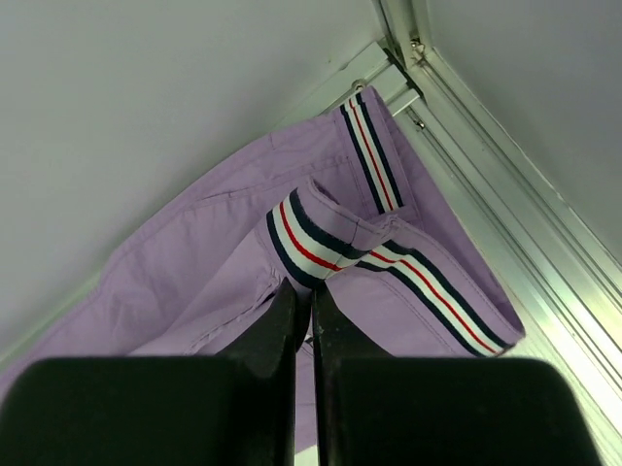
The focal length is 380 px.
> Please estimate how far the surface at 200,83 lies from the striped navy-white-red waistband at pixel 321,237. Report lengths in meters.
about 0.188 metres
> From where the camera stands, is the surface at 282,189 or the striped navy-white-red waistband at pixel 321,237 closer?
the striped navy-white-red waistband at pixel 321,237
> Looking at this photo, what's the depth of the surface at 28,49? Report lengths in meters.
about 0.191 metres
> Depth reading at the surface at 200,83? Report lengths in meters.
about 0.273 metres
